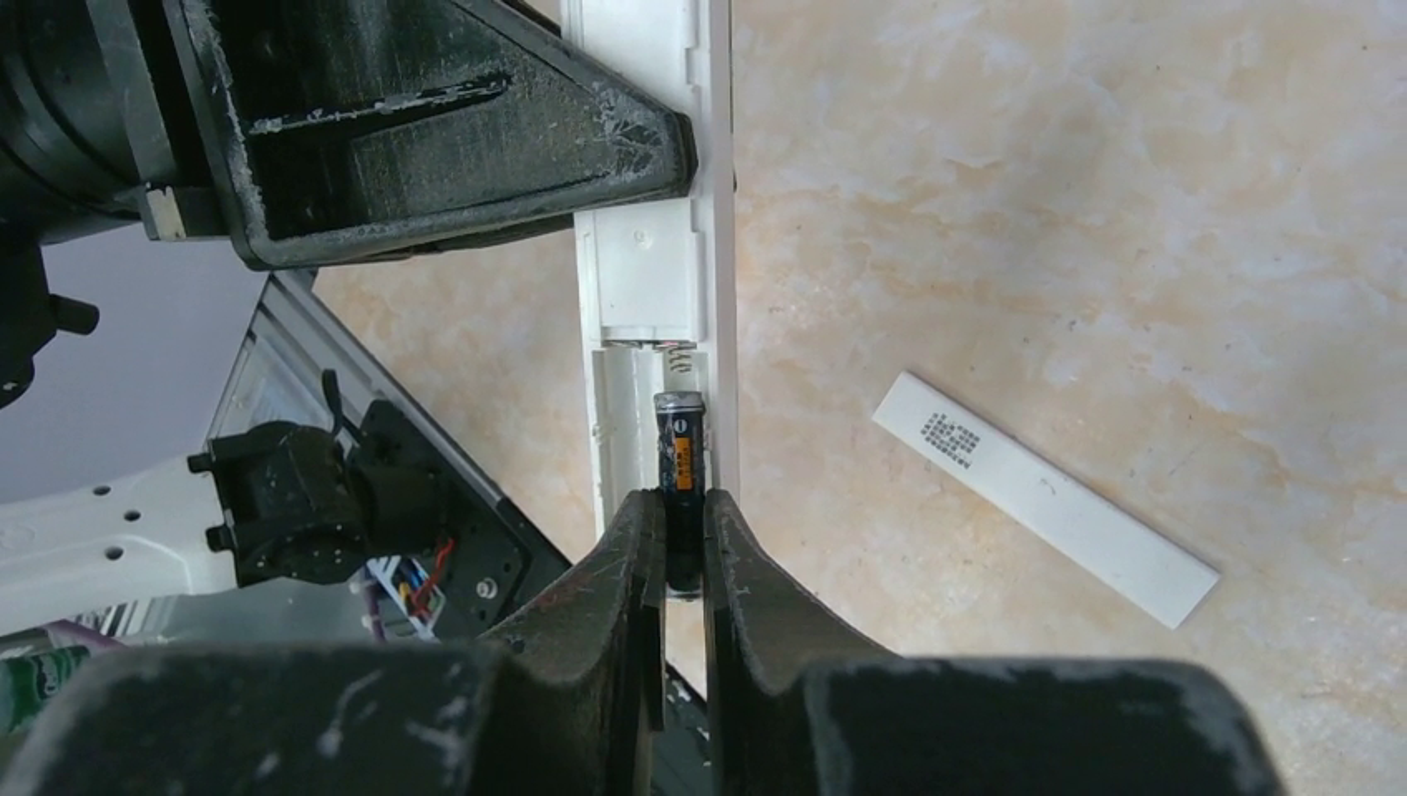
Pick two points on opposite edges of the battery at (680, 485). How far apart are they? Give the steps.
Real span ≈ 4.1 cm
Edge pixels: (679, 391), (683, 597)
Apparent span = sqrt((683 - 679)^2 + (597 - 391)^2) = 206 px
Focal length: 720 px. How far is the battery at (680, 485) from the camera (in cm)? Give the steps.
Depth = focal length * real span / apparent span = 720 * 4.1 / 206 = 14.3 cm
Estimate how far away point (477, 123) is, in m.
0.129
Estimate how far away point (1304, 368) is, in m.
0.268
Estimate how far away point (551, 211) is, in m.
0.131
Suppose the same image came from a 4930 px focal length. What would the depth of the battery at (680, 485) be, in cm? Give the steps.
Depth = focal length * real span / apparent span = 4930 * 4.1 / 206 = 98.1 cm
